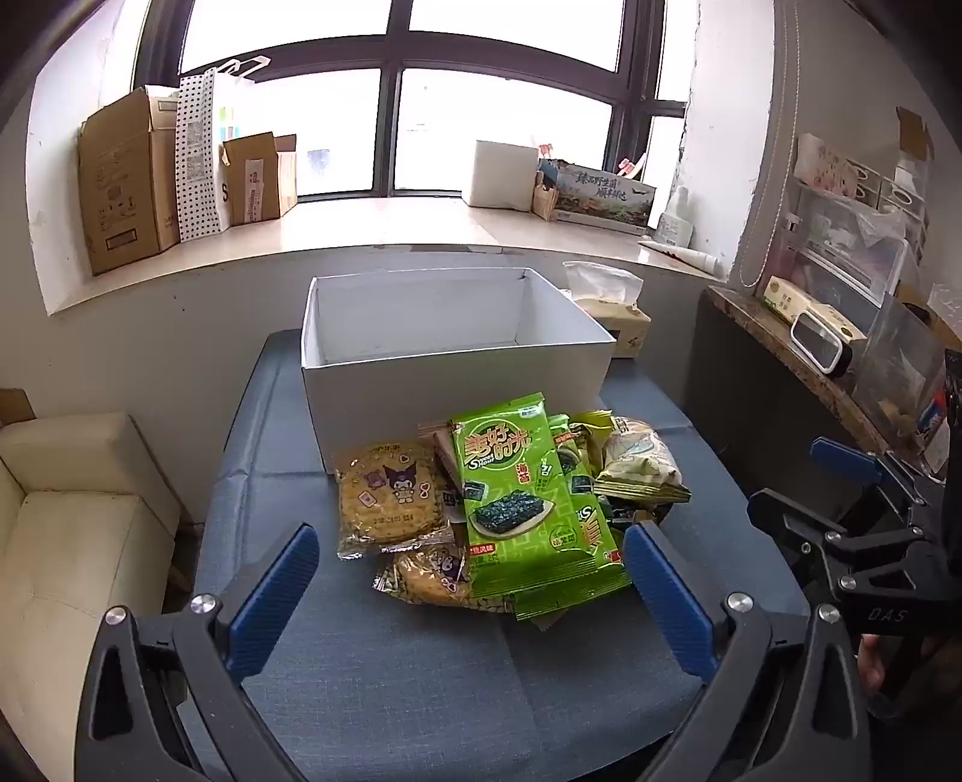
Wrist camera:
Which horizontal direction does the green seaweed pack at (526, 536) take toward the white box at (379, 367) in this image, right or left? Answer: Left.
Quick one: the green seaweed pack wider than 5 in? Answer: No.
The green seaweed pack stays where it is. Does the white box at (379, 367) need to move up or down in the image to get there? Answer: Down.
